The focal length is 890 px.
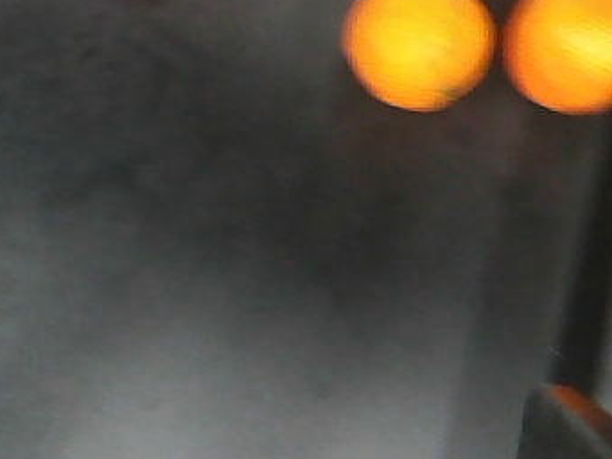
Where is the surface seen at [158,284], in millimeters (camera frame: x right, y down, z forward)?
(-81, 30, 488)

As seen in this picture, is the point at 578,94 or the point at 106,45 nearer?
the point at 578,94

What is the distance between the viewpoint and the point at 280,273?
0.493m

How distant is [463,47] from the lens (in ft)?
1.568

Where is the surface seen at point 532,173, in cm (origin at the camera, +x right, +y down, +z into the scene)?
(12.8, -3.2, 51.8)

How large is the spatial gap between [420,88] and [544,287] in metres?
0.128

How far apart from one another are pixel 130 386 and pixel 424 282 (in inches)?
6.68

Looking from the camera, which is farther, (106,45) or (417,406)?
(106,45)

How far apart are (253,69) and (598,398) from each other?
26.6 centimetres

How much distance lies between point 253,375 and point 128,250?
10.0 cm

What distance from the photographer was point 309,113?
526 millimetres

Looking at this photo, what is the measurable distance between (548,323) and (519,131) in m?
0.113

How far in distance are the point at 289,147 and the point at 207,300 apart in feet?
0.337

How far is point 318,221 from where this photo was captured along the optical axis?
50.4 centimetres

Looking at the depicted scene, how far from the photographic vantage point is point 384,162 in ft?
1.697

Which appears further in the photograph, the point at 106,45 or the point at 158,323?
the point at 106,45

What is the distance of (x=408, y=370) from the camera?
0.480 metres

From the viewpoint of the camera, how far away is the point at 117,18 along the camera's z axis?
0.541m

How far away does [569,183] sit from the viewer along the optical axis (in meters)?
0.517

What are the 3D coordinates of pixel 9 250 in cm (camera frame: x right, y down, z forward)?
(-16.5, 1.2, 48.9)

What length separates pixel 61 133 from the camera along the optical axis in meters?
0.514
